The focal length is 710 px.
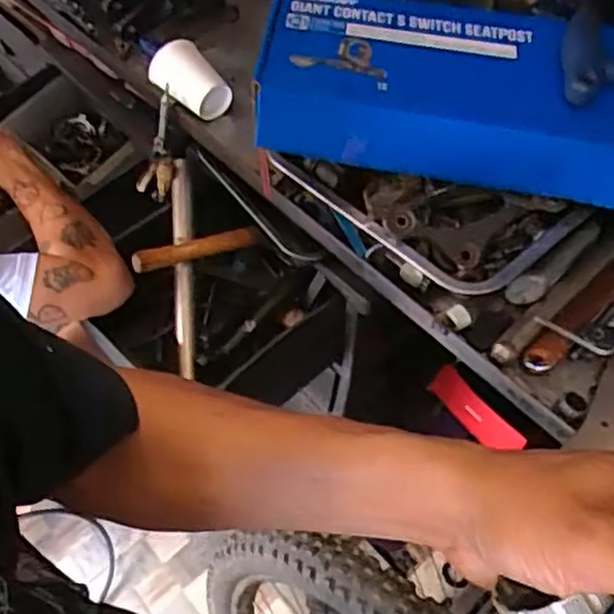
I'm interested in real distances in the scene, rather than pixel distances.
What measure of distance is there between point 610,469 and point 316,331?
59.7cm

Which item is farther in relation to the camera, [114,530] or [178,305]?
[114,530]

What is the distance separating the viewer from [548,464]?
302mm

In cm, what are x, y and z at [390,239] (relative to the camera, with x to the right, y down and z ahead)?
(7.4, -6.1, 64.2)

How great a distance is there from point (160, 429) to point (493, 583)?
0.585 ft

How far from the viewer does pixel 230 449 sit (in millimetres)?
369

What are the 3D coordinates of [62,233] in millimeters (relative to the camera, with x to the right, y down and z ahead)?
(-303, -92, 855)

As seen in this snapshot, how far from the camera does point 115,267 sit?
875 millimetres

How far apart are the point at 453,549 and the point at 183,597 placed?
1132mm

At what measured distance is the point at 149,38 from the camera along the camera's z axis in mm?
914

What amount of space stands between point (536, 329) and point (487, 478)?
15.42 inches

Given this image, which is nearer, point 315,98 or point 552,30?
point 315,98

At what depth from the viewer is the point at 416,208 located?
0.65 m

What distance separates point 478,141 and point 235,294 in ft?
1.56

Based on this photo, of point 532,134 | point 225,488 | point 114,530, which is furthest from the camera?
point 114,530

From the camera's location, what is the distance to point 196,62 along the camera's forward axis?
2.762ft

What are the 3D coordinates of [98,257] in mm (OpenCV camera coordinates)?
(-261, -62, 864)

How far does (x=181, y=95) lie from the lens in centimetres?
83.2

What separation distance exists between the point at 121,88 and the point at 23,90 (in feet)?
0.93

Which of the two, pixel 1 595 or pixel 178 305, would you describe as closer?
pixel 1 595

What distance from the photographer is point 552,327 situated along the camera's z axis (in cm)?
66.7

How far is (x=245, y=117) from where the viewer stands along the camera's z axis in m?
0.89

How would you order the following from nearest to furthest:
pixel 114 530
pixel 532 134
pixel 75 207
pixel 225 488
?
pixel 225 488 < pixel 532 134 < pixel 75 207 < pixel 114 530
